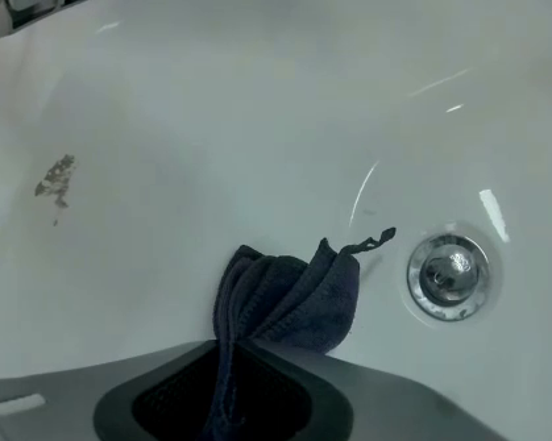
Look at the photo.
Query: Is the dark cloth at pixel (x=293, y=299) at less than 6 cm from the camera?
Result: Nope.
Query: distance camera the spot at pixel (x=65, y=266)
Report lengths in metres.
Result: 0.075 m.
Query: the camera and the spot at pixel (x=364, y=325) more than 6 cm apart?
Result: Yep.
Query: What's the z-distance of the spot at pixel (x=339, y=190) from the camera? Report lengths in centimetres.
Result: 16.5 cm.
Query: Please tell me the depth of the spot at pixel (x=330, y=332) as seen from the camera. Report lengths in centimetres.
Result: 12.0 cm.
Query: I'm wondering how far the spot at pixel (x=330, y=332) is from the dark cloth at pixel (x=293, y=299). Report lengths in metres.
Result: 0.036 m.
